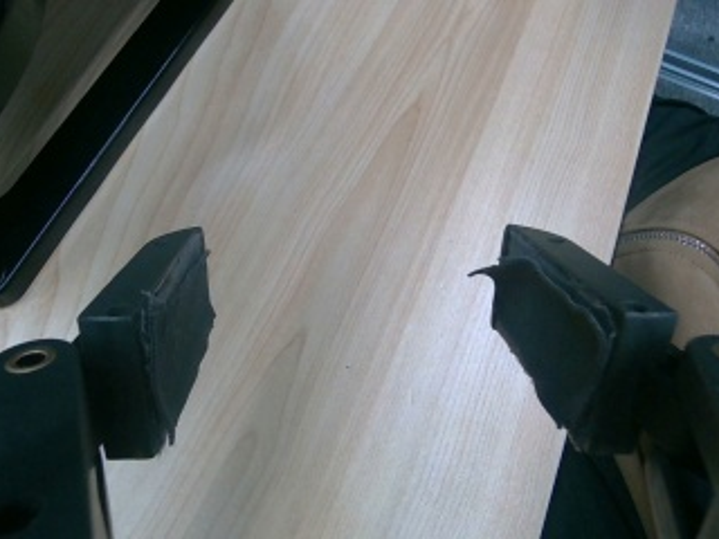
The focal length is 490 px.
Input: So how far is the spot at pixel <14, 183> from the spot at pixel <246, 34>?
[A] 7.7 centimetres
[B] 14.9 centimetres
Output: [B] 14.9 centimetres
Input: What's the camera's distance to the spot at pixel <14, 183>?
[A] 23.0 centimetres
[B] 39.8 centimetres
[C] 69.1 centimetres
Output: [A] 23.0 centimetres
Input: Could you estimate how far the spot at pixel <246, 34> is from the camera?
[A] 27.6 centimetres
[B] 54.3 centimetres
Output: [A] 27.6 centimetres
